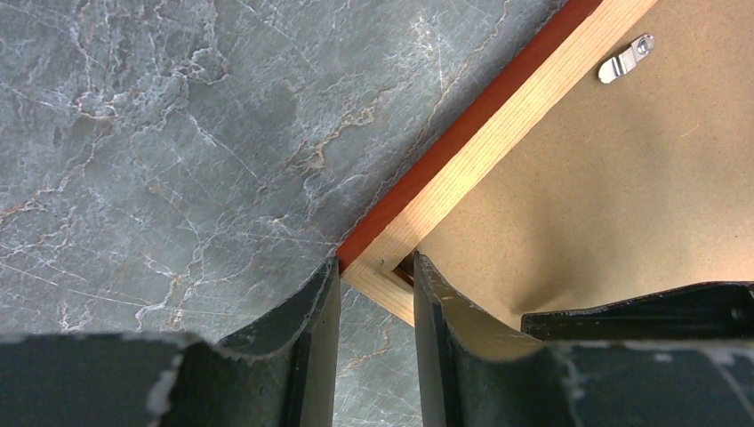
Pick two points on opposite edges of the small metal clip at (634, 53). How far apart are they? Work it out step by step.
Actual size: about 2.5 cm
Edge pixels: (599, 79), (654, 39)
Size in pixels = sqrt((654 - 599)^2 + (79 - 39)^2) = 68 px
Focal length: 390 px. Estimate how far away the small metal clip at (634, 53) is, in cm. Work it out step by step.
Distance = focal length * actual size / size in pixels = 390 * 2.5 / 68 = 14.3 cm
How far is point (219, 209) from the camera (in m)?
0.138
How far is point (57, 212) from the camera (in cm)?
12.6
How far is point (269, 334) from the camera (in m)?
0.075
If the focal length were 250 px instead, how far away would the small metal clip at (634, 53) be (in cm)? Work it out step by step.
Distance = focal length * actual size / size in pixels = 250 * 2.5 / 68 = 9.2 cm
